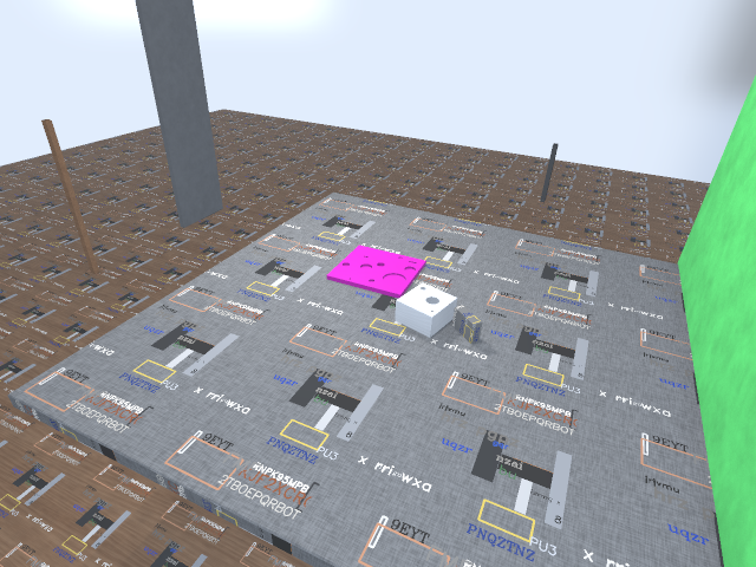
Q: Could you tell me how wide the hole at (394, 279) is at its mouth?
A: Approximately 54 mm
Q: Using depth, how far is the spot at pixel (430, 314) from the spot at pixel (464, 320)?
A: Approximately 68 mm
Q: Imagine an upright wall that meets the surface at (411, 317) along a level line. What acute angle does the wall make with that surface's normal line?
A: Approximately 90°
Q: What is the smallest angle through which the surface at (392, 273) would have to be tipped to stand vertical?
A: Approximately 84°
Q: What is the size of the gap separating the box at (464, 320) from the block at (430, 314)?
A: Approximately 11 mm
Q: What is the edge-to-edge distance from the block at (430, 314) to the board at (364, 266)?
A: Approximately 39 mm
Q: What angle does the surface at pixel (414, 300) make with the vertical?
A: Approximately 89°
